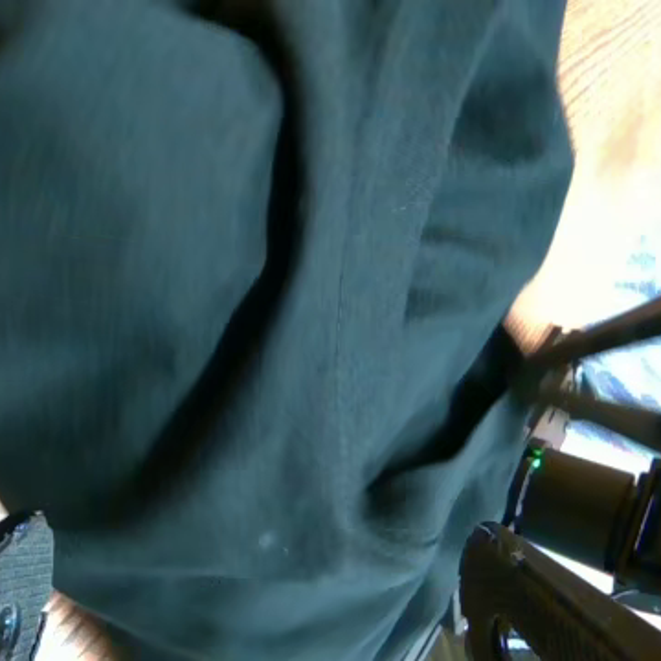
From the fingertips, the distance to the black garment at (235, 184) comes to 7.4 cm.
